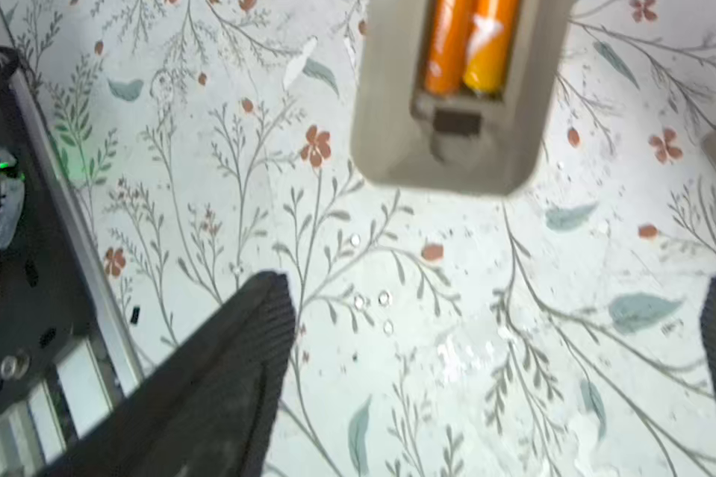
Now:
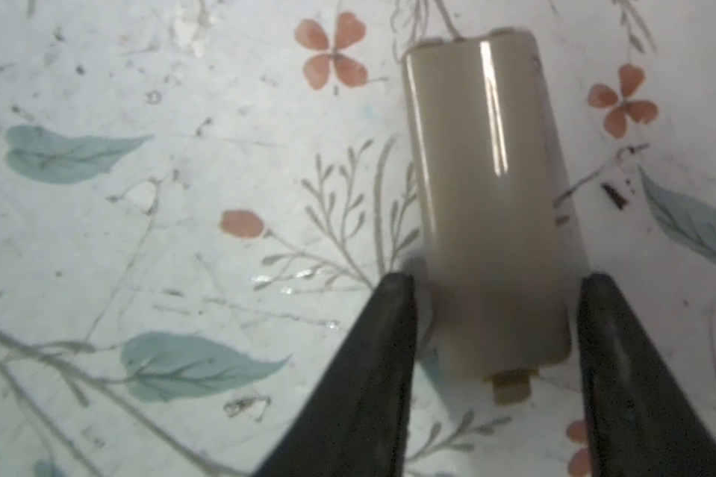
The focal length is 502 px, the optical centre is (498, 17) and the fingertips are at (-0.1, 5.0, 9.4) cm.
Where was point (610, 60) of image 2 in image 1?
out of view
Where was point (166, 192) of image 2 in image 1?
[613, 224]
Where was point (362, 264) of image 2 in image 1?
[705, 239]
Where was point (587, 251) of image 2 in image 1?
out of view
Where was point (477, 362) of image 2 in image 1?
out of view
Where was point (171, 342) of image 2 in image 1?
[629, 301]
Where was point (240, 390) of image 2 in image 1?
[666, 319]
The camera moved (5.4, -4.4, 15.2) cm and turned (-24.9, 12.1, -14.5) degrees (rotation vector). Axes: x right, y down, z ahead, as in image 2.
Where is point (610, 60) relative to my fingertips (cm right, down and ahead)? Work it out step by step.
Same point in image 1: out of view, so can't triangulate
Depth ≈ 9.3 cm
Right of the camera = (x - centre x) · depth / focal length = (610 - 498) · 9.3 / 502 = 2.1 cm
Down from the camera = (y - centre y) · depth / focal length = (60 - 17) · 9.3 / 502 = 0.8 cm
Offset = (right, down, depth) - fingertips = (2.1, 0.8, 9.3) - (-0.1, 5.0, 9.4) = (2.2, -4.2, -0.1) cm
Would the fingertips close on that exact spot? no
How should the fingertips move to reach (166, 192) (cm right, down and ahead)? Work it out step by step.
Same point in image 1: (613, 224)
Lens distortion: small
Without the rotation = (613, 224) rotated by (24.9, -12.1, 14.5) degrees = (476, 2)
Disparity in x = 476 - 166 = 310 px
Pixels from centre = 476 - 498 = -22 px
Depth = (focal length · move right - pixels from centre · move ahead) / disparity = (502 · 5.4 - (-22) · 15.2) / 310 = (2710.8 - (-334.4)) / 310 = 3045.2 / 310 = 9.8 cm
Right of the camera ≈ -6.5 cm
Down from the camera ≈ 3.2 cm
Offset = (right, down, depth) - fingertips = (-6.5, 3.2, 9.8) - (-0.1, 5.0, 9.4) = (-6.4, -1.8, 0.4) cm
Would the fingertips close on that exact spot? no
